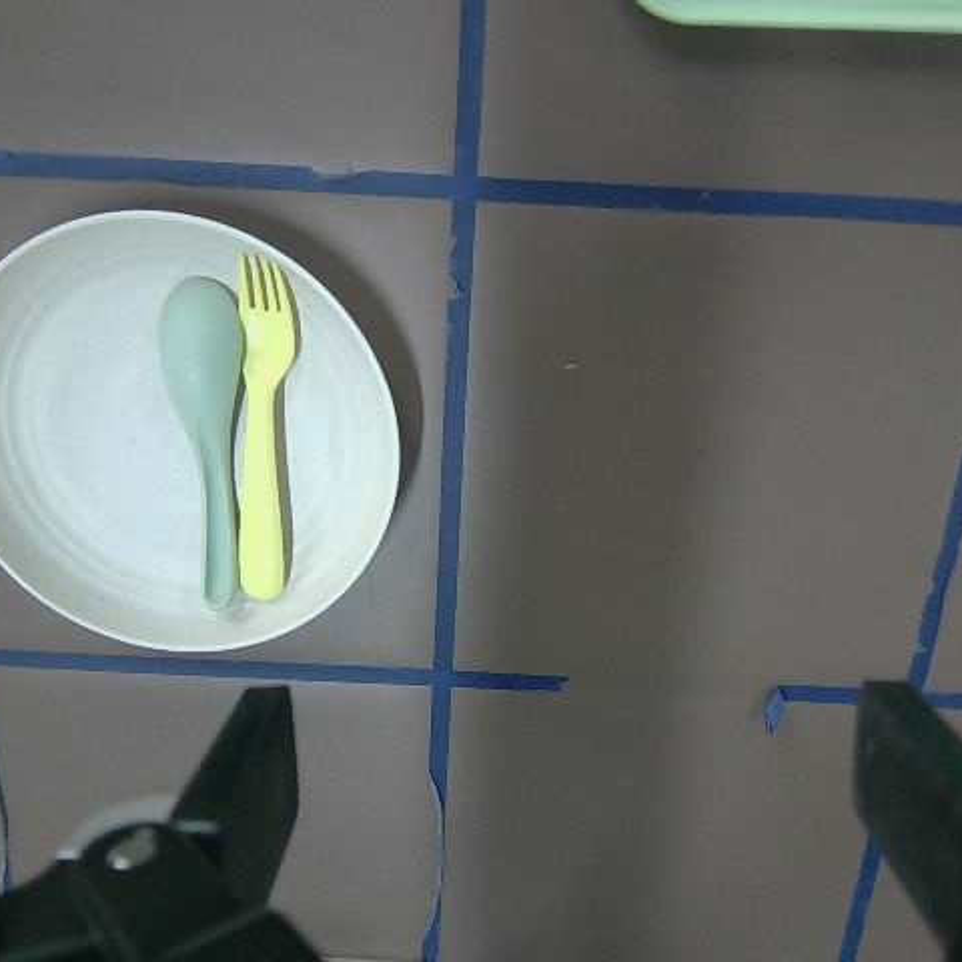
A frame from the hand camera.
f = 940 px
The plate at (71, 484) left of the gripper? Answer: Yes
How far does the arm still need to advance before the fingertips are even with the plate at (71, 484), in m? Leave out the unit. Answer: 0.269
